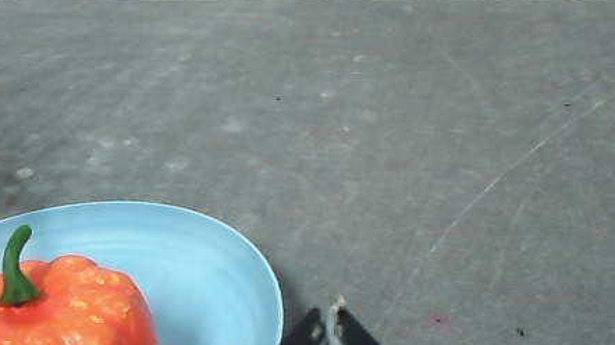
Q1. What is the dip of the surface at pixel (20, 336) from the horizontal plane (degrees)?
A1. ~4°

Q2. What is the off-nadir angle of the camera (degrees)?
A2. ~59°

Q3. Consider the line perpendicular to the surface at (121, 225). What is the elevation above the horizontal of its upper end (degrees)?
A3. ~45°

